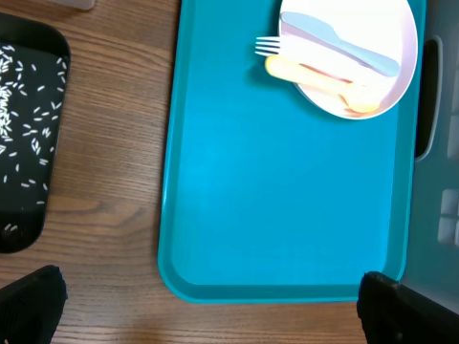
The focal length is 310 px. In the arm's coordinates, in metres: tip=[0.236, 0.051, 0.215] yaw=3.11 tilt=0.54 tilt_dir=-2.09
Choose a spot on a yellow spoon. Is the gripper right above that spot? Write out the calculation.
Yellow spoon: pixel (360, 96)
Spot straight below the gripper: (150, 208)
Error right in the image ≈ 0.242 m
Error up in the image ≈ 0.129 m
Image right, in the arm's axes = (cos(yaw), sin(yaw)) = (cos(3.11), sin(3.11)) = (-1.000, 0.032)
Image up, in the arm's axes = (-sin(yaw), cos(yaw)) = (-0.032, -1.000)
Move = error right × image right + error up × image up = 0.242 × (-1.000, 0.032) + 0.129 × (-0.032, -1.000) = (-0.246, -0.121) m
Target = tip + move = (0.236, 0.051) + (-0.246, -0.121) = (-0.010, -0.070) m
Distance to move = √((-0.246)² + (-0.121)²) = 0.274 m
Lined up (within 0.02 m)? 0.274 ≥ 0.02, so no
